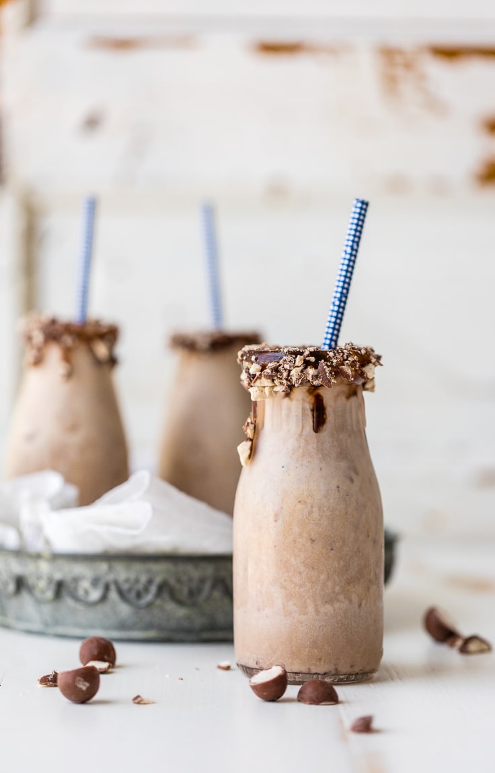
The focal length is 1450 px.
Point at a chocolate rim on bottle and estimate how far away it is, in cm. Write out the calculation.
Position in the image: (305, 366)
Endpoints: (243, 370), (381, 363)
Size in pixels = sqrt((381 - 243)^2 + (370 - 363)^2) = 138 px
Real size: about 5.8 cm
Depth = focal length * real size / size in pixels = 1450 * 5.8 / 138 = 60.9 cm
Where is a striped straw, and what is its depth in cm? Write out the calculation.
Position in the image: (344, 273)
Endpoints: (329, 347), (361, 198)
Size in pixels = sqrt((361 - 329)^2 + (347 - 198)^2) = 152 px
Real size: about 6.6 cm
Depth = focal length * real size / size in pixels = 1450 * 6.6 / 152 = 63.0 cm
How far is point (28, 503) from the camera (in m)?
0.72
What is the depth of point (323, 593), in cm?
60.6
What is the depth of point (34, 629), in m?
0.71
